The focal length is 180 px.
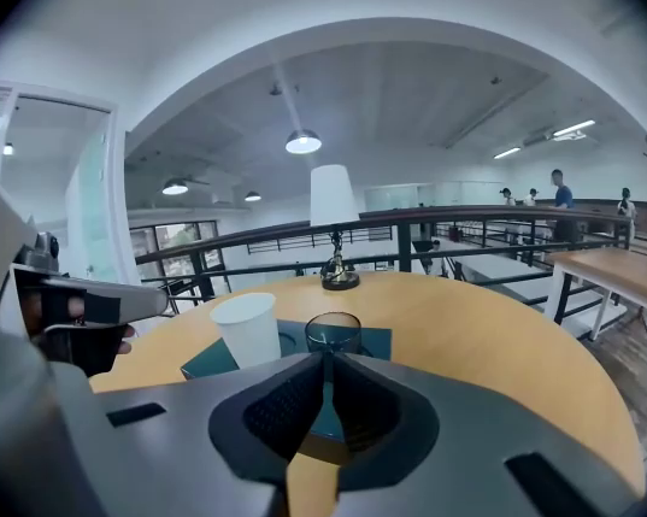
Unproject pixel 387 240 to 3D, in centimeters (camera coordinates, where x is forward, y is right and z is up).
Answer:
(557.8, 201.7, 58.3)

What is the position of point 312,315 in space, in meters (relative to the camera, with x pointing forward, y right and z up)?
(0.423, -0.026, -0.135)

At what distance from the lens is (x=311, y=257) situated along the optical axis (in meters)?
5.931

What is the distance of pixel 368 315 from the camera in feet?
1.278

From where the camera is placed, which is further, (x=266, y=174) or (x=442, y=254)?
(x=266, y=174)

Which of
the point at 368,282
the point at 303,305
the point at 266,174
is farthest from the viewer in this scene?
the point at 266,174

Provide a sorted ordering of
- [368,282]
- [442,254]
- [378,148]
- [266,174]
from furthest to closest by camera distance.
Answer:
1. [266,174]
2. [378,148]
3. [442,254]
4. [368,282]

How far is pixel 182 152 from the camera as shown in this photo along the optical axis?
3.184 metres

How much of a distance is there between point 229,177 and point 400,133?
4727 millimetres

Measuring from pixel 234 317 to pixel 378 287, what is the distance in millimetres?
450

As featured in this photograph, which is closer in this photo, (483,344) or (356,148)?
(483,344)

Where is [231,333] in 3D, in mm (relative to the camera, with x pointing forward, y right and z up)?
(153, -86, -69)

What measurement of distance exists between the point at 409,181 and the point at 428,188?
0.656m

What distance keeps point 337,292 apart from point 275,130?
4.475 metres

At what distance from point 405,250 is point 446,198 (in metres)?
5.667

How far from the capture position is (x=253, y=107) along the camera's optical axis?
2773mm

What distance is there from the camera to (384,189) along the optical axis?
17.378 ft

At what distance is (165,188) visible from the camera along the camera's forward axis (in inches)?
107.54

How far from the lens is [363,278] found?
0.629m

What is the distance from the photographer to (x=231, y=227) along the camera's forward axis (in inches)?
242.75

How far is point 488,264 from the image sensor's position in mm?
2674

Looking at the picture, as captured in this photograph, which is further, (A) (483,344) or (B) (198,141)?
(B) (198,141)

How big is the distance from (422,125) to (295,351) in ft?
18.443
